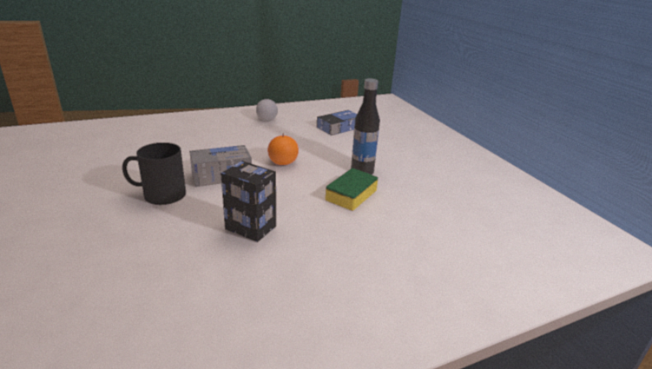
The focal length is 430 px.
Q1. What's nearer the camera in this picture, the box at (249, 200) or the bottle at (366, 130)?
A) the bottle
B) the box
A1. B) the box

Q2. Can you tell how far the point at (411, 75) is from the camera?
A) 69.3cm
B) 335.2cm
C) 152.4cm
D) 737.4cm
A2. C) 152.4cm

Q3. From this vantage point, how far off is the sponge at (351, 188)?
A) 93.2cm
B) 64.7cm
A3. A) 93.2cm

